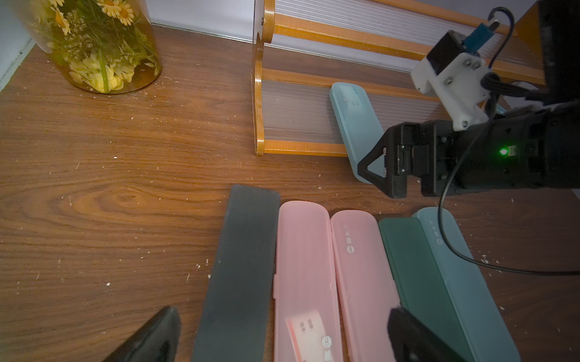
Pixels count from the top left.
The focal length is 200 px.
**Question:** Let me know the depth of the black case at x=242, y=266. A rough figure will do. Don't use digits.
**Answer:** twenty-three centimetres

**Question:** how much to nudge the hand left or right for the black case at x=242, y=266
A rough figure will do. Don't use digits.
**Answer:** left by five centimetres

